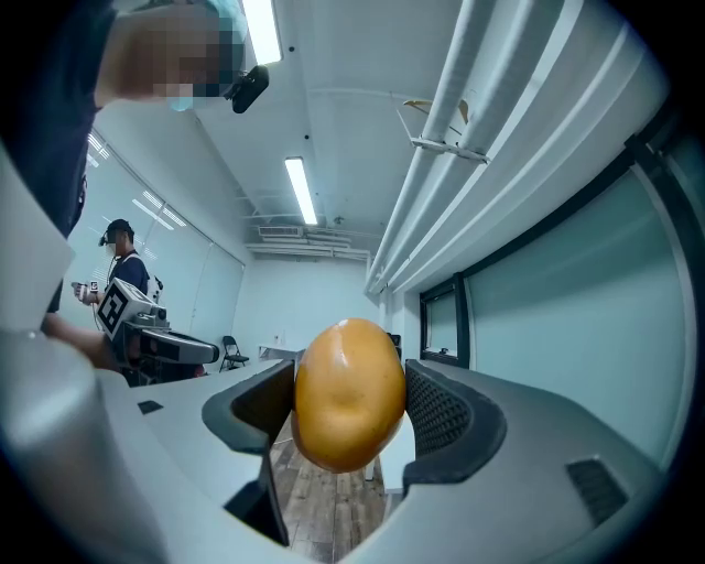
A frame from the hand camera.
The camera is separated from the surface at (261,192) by 2.75 m.
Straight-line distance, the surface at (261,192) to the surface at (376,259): 2.59 m.
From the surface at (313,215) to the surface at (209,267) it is 2.08 m.
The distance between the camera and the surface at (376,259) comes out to 2.04 m.
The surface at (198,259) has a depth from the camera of 2.16 m.
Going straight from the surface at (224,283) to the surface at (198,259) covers 0.80 m.
